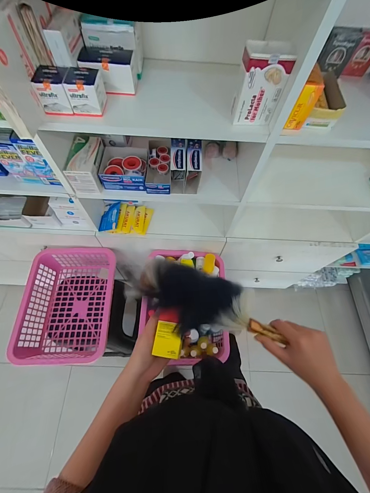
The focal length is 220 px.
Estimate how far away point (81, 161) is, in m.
0.574
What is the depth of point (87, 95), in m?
0.395
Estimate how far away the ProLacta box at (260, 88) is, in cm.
40.4
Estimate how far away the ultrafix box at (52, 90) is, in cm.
42.3
